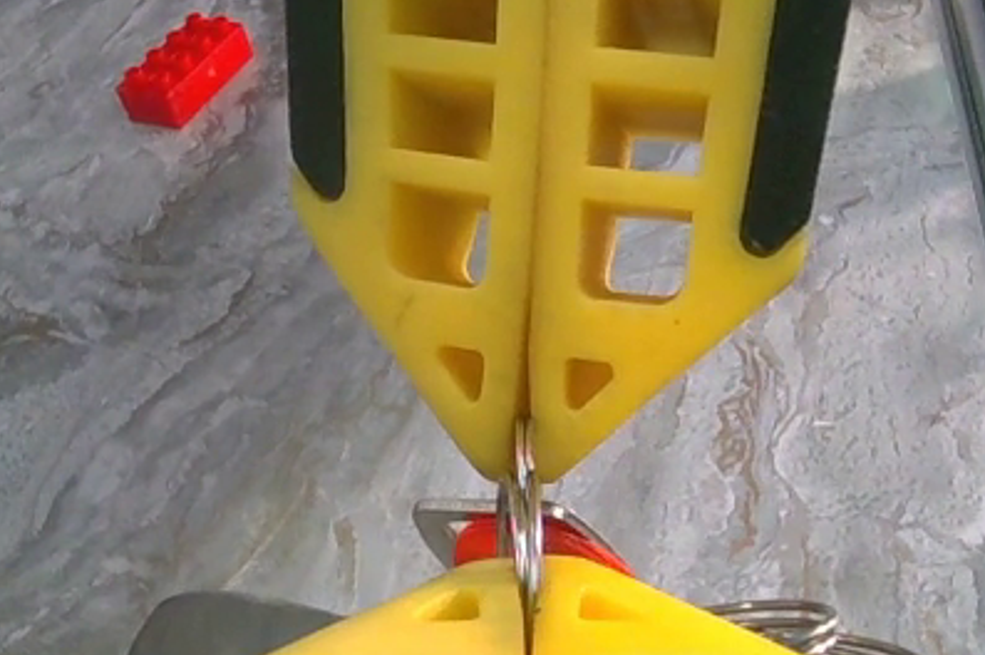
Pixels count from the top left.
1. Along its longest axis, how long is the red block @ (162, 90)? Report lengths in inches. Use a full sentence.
End to end, the red block @ (162, 90) spans about 2.7 inches.
